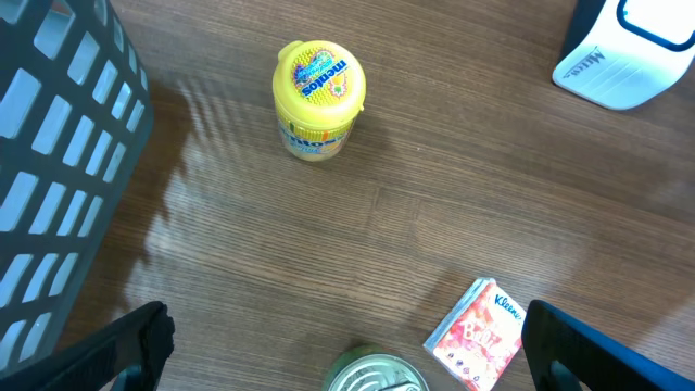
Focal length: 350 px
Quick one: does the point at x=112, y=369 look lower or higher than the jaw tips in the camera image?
lower
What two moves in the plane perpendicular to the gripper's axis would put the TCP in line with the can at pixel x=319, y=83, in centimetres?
1.6 left, then 4.1 up
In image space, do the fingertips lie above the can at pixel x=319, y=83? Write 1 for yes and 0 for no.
0
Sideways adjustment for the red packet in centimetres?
9.2 right
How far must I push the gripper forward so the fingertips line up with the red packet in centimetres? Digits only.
11.1
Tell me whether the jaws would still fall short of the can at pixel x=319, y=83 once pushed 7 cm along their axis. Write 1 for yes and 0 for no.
1
